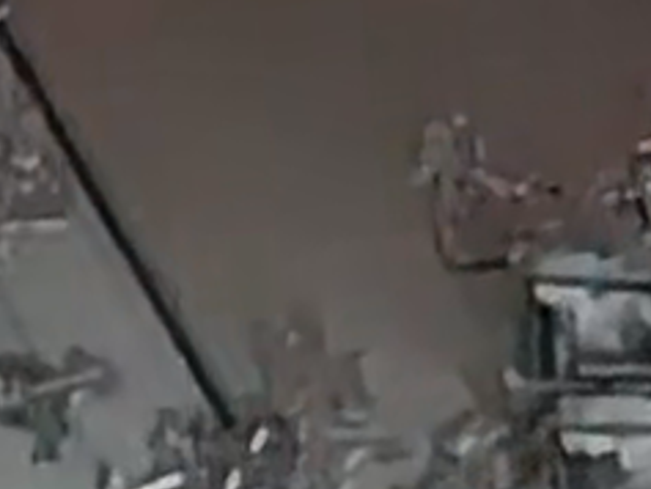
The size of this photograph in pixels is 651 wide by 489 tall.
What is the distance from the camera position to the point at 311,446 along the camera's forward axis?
355mm

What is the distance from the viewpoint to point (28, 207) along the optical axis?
0.371m

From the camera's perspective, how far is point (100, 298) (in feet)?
1.204

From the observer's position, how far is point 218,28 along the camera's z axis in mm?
600

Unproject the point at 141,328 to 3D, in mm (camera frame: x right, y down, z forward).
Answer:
(-32, 15, 365)

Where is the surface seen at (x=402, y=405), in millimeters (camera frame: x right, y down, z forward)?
(13, 27, 357)

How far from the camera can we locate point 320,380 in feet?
1.171

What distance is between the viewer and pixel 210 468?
0.356 m

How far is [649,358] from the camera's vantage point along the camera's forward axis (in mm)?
344

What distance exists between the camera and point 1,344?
364 millimetres

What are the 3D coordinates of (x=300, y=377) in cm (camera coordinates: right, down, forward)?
(-0.4, 2.3, 35.9)

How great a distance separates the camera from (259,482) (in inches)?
13.98
